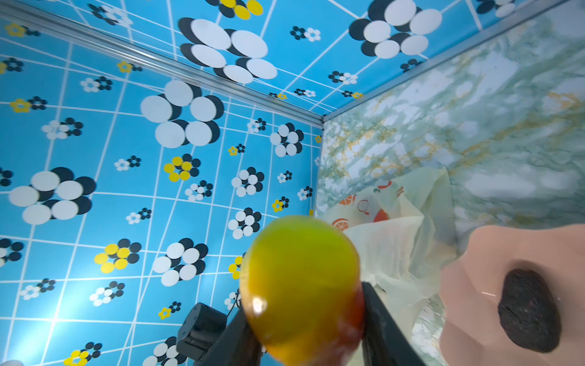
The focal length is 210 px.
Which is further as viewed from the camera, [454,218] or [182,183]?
[182,183]

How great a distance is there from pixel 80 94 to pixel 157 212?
1.152ft

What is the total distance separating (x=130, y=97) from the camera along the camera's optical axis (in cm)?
60.0

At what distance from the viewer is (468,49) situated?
0.400m

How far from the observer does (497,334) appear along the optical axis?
285 mm

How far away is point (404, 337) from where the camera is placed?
0.060m

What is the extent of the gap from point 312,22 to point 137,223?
0.697 meters

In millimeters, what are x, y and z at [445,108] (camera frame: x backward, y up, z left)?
(-415, 133, -276)

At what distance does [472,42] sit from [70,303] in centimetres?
109.9

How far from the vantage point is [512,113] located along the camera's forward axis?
0.321 meters

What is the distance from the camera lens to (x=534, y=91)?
302 mm

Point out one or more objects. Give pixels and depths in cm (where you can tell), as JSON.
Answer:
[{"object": "pink scalloped bowl", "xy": [474, 285], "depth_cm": 30.6}, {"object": "green-yellow-red mango", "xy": [301, 278]}]

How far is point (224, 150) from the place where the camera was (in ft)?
2.379

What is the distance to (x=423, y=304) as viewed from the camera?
376 mm

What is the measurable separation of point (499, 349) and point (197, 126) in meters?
0.845

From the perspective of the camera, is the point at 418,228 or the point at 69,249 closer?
the point at 418,228

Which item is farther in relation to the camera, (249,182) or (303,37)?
(249,182)

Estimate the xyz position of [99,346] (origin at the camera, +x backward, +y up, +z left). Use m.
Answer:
(-0.560, -0.430, 0.574)
